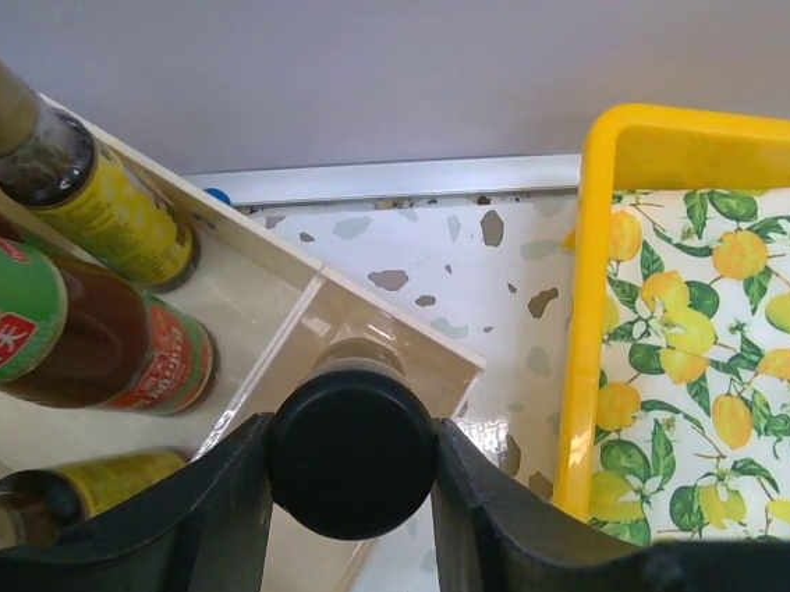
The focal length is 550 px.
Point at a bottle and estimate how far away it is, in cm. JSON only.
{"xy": [38, 152], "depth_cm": 17.3}
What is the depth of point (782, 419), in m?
0.244
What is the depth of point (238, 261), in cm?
29.0
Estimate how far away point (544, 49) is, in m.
0.221
